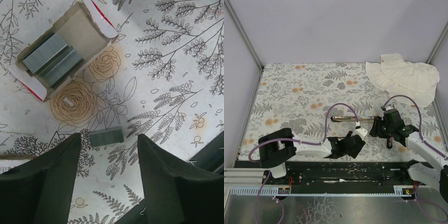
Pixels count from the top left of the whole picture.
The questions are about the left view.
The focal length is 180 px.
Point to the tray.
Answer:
[58,53]

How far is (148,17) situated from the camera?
146mm

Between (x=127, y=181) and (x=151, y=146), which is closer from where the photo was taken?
(x=151, y=146)

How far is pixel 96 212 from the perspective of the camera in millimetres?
165

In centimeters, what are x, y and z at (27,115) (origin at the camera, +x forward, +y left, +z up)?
(15.2, 7.1, -0.3)

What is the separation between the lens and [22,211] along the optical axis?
0.06 m

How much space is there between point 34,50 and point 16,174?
0.338ft

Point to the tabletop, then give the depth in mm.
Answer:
(195,61), 151 mm

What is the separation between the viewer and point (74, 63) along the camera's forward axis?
14.3cm

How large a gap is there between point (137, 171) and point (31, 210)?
4.52 inches

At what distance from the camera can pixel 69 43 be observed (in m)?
0.14

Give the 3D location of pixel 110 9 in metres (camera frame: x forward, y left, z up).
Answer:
(0.144, 0.001, 0.081)

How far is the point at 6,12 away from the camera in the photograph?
141 millimetres

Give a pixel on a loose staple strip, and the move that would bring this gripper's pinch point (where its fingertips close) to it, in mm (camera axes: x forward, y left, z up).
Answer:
(106, 136), offset (3, 2, 0)

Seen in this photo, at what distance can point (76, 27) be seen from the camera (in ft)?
0.47

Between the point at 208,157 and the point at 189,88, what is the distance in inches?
2.67

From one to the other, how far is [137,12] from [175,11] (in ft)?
0.10

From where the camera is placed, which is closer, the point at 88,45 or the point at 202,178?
the point at 202,178

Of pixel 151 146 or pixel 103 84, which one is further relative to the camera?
pixel 103 84

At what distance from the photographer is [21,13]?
142mm
